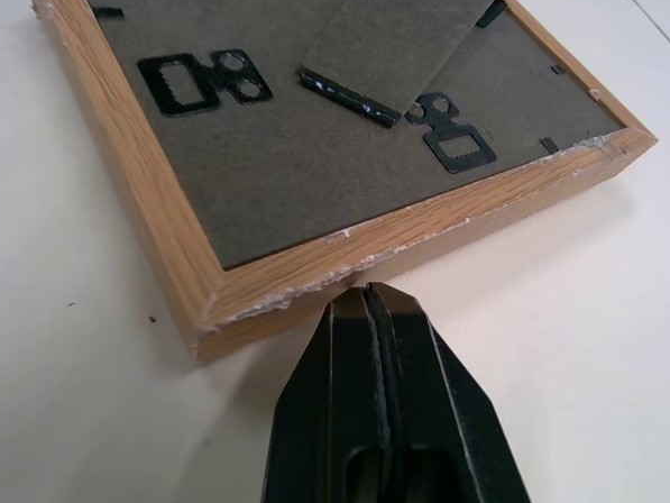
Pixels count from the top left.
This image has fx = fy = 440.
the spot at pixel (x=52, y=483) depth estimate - 8 cm
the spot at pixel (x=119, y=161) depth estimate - 9 cm
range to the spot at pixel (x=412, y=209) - 10 cm
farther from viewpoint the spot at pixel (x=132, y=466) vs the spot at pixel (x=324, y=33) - The spot at pixel (x=324, y=33)
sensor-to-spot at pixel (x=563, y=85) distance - 16 cm
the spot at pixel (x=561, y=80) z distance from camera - 16 cm
